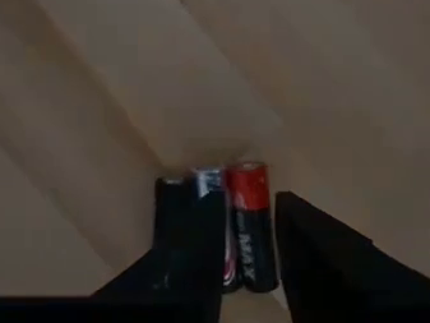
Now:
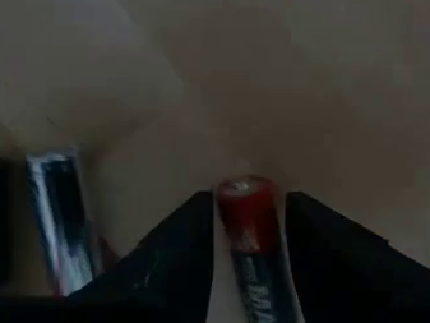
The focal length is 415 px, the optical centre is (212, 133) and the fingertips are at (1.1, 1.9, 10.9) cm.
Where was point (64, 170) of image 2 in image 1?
[217, 177]
